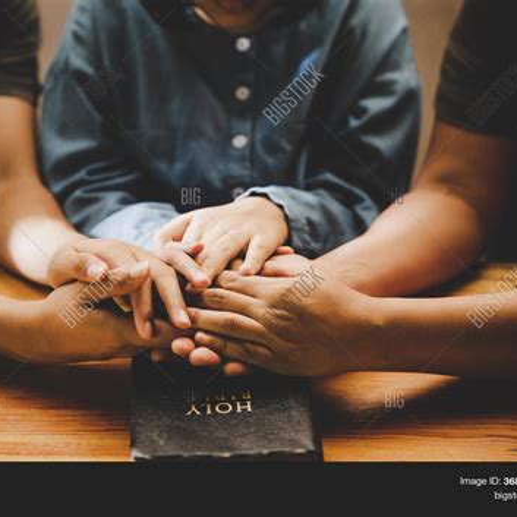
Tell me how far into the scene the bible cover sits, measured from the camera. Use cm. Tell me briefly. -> 90.5 cm or so.
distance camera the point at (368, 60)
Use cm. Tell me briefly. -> 109.6 cm from the camera.
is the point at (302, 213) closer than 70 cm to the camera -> No
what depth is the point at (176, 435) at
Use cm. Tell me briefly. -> 88.5 cm.
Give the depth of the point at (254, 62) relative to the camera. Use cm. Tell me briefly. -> Depth: 110.2 cm.
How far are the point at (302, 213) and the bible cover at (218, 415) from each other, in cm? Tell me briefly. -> Around 23.2 cm, point to point.
